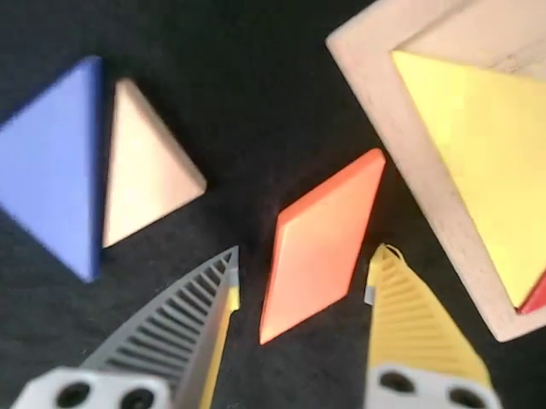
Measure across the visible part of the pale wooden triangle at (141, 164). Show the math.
True span: about 2.2 cm
Opposite edges: (108, 162), (198, 169)
Span in the image = sqrt((198 - 108)^2 + (169 - 162)^2) = 90 px
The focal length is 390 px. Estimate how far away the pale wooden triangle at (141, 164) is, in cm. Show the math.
Distance from the camera = focal length * true span / span in the image = 390 * 2.2 / 90 = 9.5 cm
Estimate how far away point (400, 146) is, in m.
0.10
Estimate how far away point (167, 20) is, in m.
0.09
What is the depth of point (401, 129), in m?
0.10
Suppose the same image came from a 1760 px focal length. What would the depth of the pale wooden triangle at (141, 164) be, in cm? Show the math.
Distance from the camera = focal length * true span / span in the image = 1760 * 2.2 / 90 = 43.0 cm
